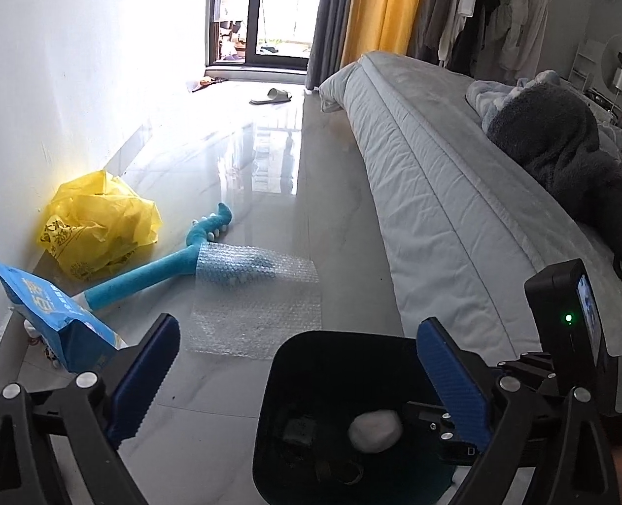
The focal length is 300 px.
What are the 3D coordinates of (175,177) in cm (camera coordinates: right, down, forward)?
(-47.9, -26.1, 97.4)

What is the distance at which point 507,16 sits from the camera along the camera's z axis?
3.804 ft

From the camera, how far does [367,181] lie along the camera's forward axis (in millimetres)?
1100

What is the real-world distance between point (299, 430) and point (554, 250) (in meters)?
0.488

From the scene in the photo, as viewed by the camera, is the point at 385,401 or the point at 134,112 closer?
the point at 385,401

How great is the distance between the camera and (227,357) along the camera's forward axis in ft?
1.947

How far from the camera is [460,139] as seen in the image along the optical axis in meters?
0.459

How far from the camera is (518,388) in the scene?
0.216 feet

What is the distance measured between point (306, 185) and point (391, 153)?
18.10 inches

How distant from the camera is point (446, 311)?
372 millimetres

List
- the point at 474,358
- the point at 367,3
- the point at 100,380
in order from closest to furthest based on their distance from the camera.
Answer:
the point at 100,380, the point at 474,358, the point at 367,3

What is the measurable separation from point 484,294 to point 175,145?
1.224m

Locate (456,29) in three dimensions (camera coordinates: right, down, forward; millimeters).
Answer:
(871, -1265, 1253)

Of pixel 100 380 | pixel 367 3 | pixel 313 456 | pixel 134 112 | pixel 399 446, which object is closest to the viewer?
pixel 100 380

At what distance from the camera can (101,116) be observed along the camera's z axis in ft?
2.447

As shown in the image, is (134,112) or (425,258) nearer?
(425,258)

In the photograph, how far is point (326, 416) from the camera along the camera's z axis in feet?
1.678

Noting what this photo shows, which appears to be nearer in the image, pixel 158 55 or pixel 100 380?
pixel 100 380

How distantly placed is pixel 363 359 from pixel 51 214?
768mm

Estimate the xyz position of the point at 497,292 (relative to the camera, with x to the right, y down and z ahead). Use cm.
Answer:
(21.3, 4.9, 29.9)

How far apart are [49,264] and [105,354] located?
0.395 metres

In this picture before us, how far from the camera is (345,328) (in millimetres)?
678
